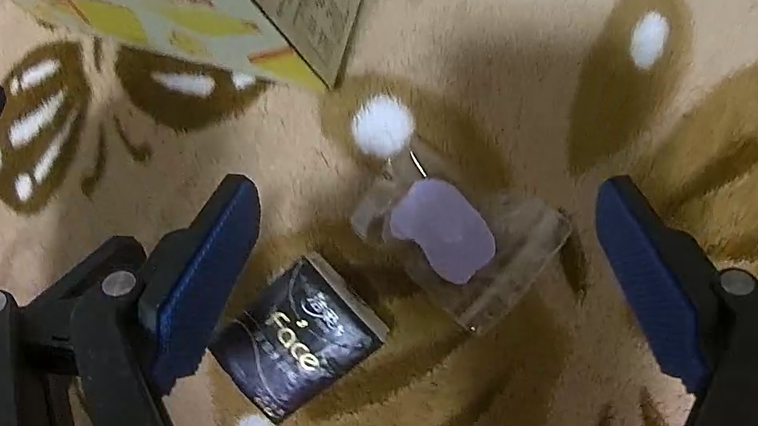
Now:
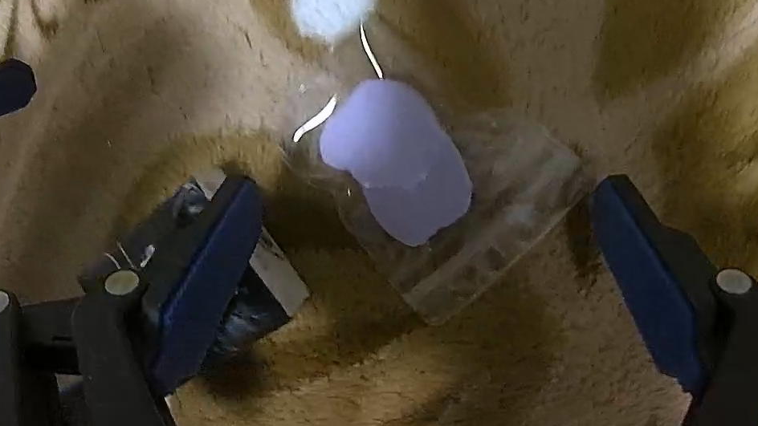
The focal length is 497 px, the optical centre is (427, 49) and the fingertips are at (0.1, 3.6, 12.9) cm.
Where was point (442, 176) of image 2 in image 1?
[473, 235]
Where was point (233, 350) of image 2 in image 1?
[334, 378]
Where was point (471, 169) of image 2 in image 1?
[492, 229]
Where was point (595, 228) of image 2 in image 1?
[595, 243]
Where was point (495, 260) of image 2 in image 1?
[515, 286]
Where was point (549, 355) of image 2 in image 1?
[562, 349]
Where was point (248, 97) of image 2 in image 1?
[331, 200]
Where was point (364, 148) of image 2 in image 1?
[418, 222]
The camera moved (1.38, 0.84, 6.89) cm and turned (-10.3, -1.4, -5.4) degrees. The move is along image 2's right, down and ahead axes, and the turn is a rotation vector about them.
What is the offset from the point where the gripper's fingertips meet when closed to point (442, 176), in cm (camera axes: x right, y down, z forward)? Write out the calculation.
Match in image 1: (473, 235)
Lens distortion: too large to triangulate
Depth ≈ 11.9 cm
Right of the camera = (x - centre x) · depth / focal length = (442 - 427) · 11.9 / 497 = 0.4 cm
Down from the camera = (y - centre y) · depth / focal length = (176 - 49) · 11.9 / 497 = 3.0 cm
From the fingertips = (right, down, depth) - fingertips = (0.4, 3.0, 11.9) - (0.1, 3.6, 12.9) = (0.3, -0.6, -1.0) cm
Would the fingertips close on that exact spot? yes
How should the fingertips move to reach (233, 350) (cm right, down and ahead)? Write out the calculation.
Match in image 1: (334, 378)
Lens distortion: too large to triangulate
Depth ≈ 11.0 cm
Right of the camera ≈ -5.3 cm
Down from the camera ≈ 8.3 cm
From the fingertips = (right, down, depth) - fingertips = (-5.3, 8.3, 11.0) - (0.1, 3.6, 12.9) = (-5.4, 4.7, -1.9) cm
Would the fingertips close on that exact spot? no
